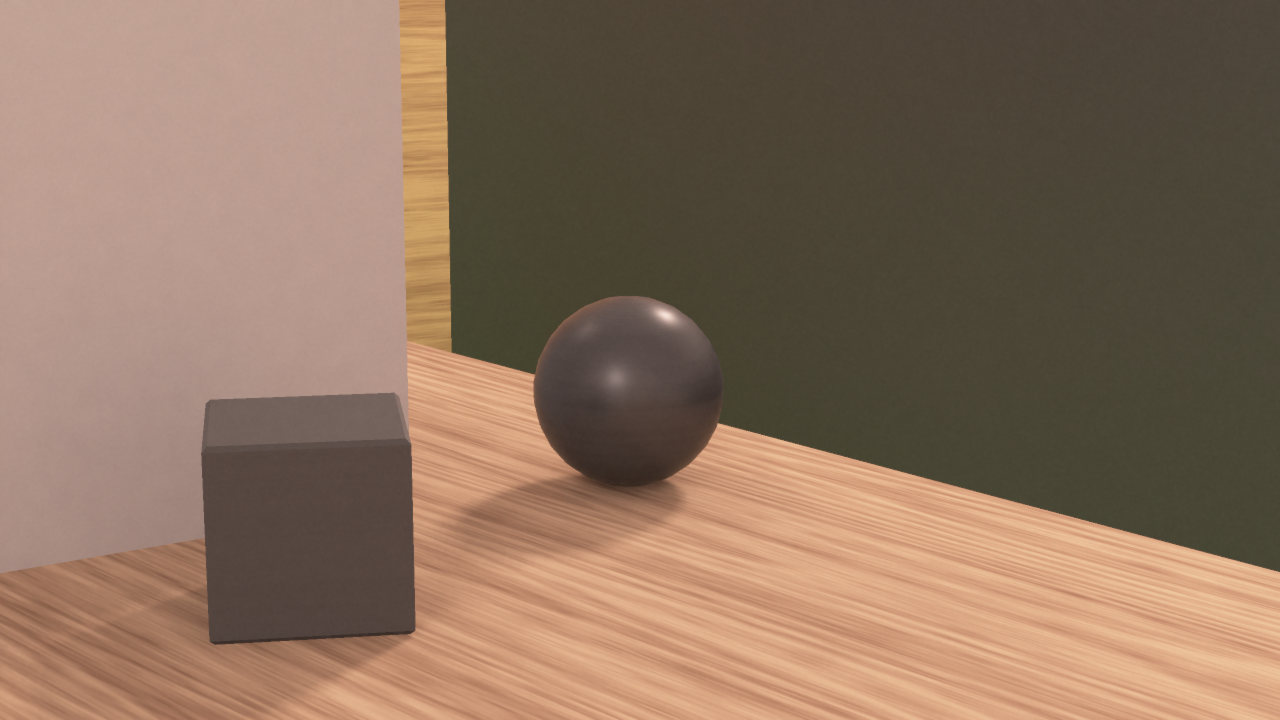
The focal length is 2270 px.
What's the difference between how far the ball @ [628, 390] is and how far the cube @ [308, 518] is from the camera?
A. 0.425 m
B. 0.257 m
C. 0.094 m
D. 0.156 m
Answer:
C
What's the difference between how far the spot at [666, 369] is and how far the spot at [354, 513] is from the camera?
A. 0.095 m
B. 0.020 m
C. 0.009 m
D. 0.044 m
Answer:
A
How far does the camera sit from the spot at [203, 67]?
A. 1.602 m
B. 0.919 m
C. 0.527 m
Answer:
C
